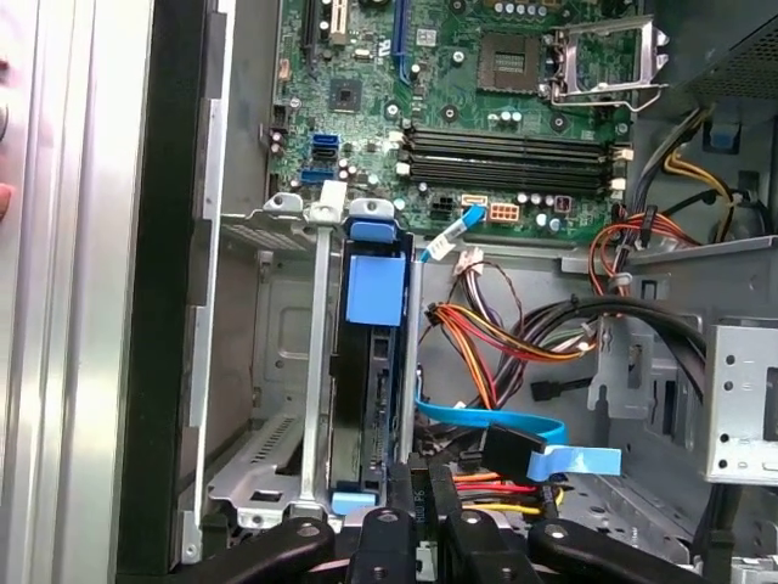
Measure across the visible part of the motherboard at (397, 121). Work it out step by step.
True span ≈ 24.0 cm
Endpoints: (272, 121), (629, 121)
Span in pixels = 629 - 272 = 357 px
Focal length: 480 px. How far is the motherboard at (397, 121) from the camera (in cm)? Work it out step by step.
Depth = focal length · true span / span in pixels = 480 · 24.0 / 357 = 32.3 cm
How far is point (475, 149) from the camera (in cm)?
32.1
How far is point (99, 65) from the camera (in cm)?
34.2
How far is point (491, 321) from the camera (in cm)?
30.1
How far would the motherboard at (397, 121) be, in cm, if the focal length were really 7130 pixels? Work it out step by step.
Depth = focal length · true span / span in pixels = 7130 · 24.0 / 357 = 479.3 cm
